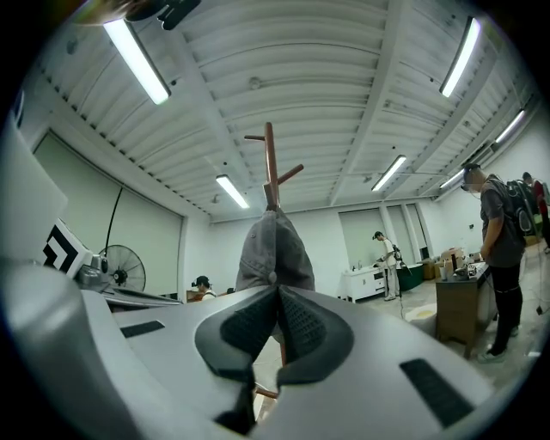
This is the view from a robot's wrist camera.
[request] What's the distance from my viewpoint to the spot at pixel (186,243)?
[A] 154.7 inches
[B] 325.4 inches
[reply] [A]
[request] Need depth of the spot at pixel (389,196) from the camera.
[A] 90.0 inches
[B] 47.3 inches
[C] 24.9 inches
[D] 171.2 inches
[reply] [D]
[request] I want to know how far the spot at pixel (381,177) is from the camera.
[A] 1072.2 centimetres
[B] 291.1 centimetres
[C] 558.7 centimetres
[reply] [B]
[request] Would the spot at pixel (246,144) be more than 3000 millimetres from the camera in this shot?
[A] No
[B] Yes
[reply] [A]
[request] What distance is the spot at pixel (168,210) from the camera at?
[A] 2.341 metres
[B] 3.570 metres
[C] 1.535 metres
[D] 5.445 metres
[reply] [B]
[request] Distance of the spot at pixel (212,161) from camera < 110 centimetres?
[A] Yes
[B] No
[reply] [B]
